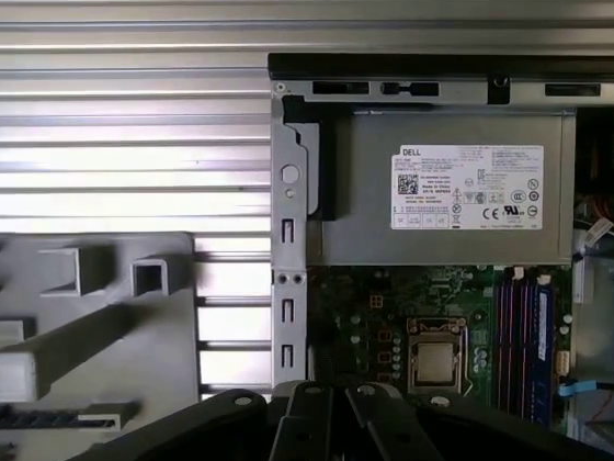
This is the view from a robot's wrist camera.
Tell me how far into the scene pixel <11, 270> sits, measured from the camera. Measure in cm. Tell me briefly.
The estimated depth of pixel <11, 270> from the camera is 36.6 centimeters.
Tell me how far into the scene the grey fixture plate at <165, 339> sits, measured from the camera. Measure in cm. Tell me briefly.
The estimated depth of the grey fixture plate at <165, 339> from the camera is 37.1 centimeters.
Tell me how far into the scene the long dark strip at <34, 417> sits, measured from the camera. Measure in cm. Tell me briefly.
The estimated depth of the long dark strip at <34, 417> from the camera is 36.1 centimeters.
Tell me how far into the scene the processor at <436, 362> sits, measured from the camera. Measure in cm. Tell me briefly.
The estimated depth of the processor at <436, 362> from the camera is 36.5 centimeters.
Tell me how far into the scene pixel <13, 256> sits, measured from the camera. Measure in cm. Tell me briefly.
The estimated depth of pixel <13, 256> from the camera is 36.7 centimeters.
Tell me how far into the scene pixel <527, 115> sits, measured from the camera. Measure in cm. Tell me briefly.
The estimated depth of pixel <527, 115> from the camera is 22.3 centimeters.
